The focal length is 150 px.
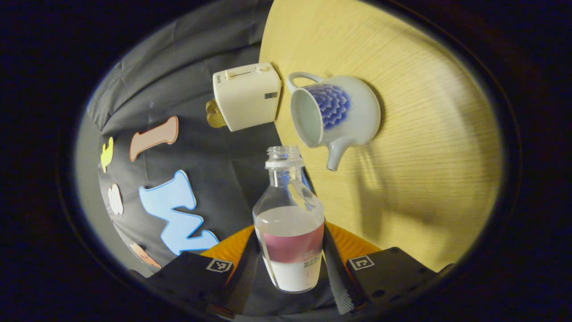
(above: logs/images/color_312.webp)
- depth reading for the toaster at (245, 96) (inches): 11.0
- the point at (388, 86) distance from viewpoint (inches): 2.9
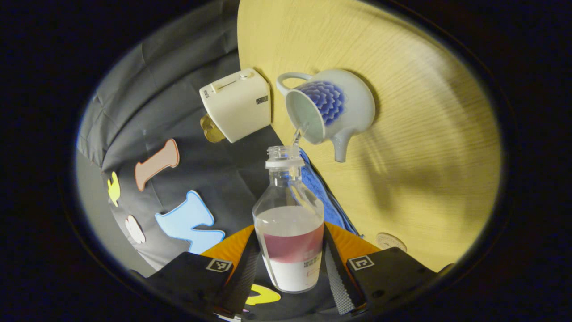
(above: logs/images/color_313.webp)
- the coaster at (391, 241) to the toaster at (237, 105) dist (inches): 17.5
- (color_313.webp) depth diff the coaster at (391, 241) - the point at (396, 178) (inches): 1.8
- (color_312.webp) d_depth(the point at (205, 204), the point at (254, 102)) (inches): 3.8
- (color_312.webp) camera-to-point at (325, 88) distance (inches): 3.1
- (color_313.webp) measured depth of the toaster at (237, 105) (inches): 11.2
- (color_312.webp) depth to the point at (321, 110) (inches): 3.0
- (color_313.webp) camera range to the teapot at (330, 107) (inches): 3.2
